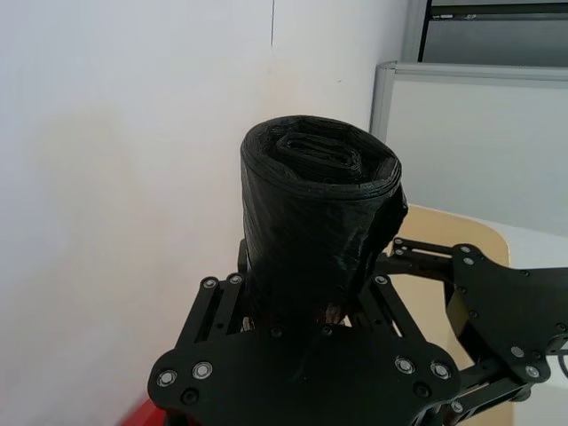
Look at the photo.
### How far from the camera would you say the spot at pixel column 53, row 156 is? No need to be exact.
17 cm.

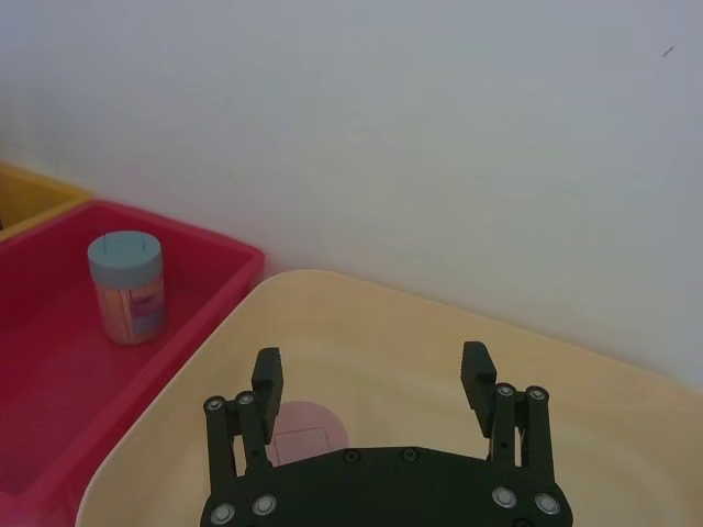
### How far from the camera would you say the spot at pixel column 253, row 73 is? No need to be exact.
31 cm.

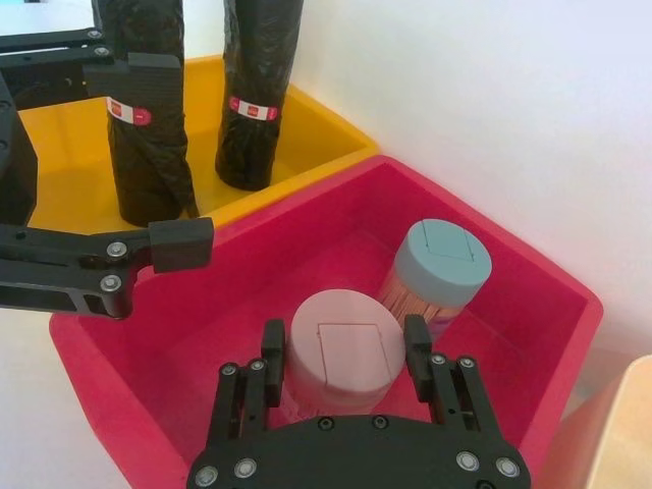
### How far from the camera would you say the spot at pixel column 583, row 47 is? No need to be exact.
21 cm.

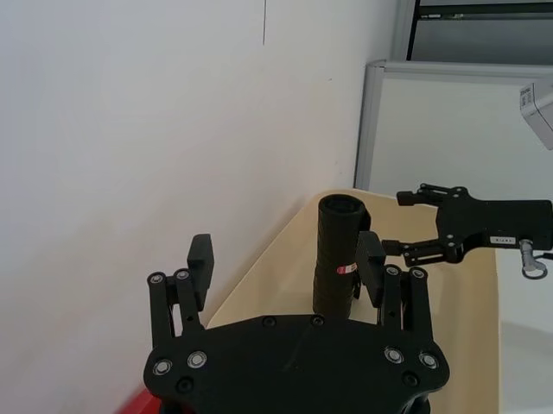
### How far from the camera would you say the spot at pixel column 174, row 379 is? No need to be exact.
10 cm.

